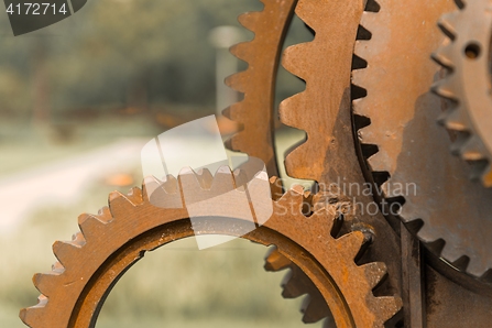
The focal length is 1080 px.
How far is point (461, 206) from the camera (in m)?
1.063
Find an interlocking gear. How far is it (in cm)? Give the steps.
Location: (166, 227)
Edges: (34, 276), (381, 263)
Apparent size = sqrt((381 - 34)^2 + (276 - 263)^2) = 347 px
True size ≈ 35.0 cm
Depth = focal length * true size / apparent size = 1080 * 35.0 / 347 = 108.9 cm
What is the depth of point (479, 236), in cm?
106.0
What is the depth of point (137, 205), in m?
1.078
